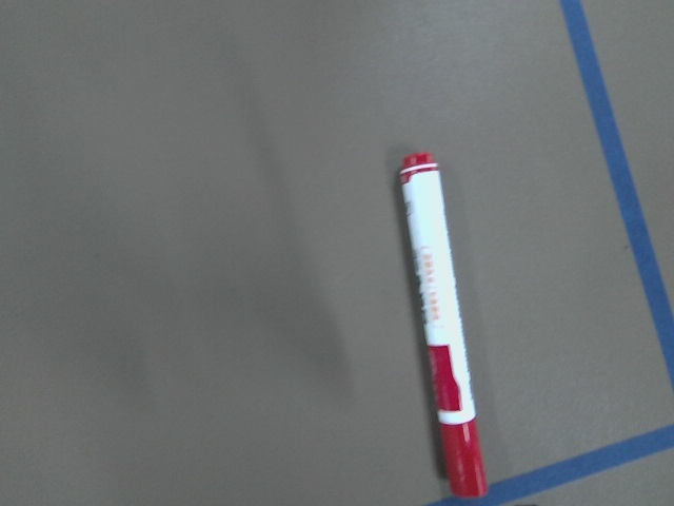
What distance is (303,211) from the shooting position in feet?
0.646

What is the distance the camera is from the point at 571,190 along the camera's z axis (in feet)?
0.648

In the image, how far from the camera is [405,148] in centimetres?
19.9

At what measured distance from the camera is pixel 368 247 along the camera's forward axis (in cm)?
19.8

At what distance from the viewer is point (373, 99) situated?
199 mm

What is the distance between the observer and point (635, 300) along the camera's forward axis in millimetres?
197

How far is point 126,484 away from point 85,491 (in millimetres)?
17

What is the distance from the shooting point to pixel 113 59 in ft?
0.646

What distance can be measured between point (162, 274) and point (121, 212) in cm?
3.0

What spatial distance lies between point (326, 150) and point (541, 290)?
103mm

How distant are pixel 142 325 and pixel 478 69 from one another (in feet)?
0.560

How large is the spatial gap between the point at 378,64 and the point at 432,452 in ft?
0.521

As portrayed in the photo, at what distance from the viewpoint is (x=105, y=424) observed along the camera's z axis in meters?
0.192

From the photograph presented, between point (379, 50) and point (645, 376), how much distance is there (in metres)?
0.172

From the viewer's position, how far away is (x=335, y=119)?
19.9 cm

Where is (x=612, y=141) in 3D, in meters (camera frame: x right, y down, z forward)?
(0.113, -0.047, 0.201)

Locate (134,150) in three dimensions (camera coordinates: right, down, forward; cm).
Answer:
(-8.0, -4.2, 19.4)

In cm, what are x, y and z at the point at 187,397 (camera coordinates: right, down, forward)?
(-5.8, 5.6, 19.1)
